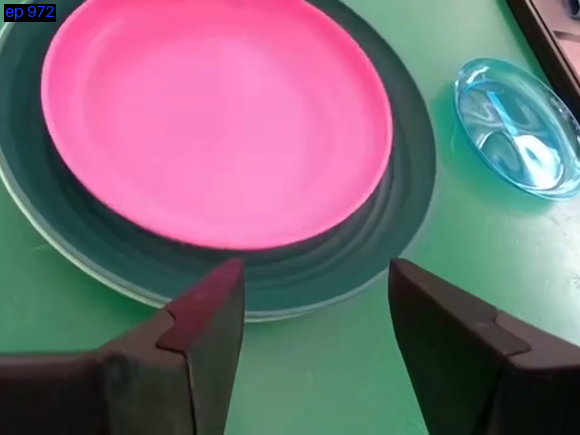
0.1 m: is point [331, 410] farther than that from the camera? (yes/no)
Yes.
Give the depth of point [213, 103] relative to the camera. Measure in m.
About 0.252 m.
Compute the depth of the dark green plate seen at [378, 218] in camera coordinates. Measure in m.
About 0.231 m.
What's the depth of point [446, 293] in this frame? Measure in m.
About 0.082 m.
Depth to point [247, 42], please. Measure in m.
About 0.273 m.
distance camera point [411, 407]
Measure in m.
About 0.229 m.
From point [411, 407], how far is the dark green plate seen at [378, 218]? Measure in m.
About 0.112 m.
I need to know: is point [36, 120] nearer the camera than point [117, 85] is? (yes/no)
Yes.
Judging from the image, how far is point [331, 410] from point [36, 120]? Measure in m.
About 0.215 m.
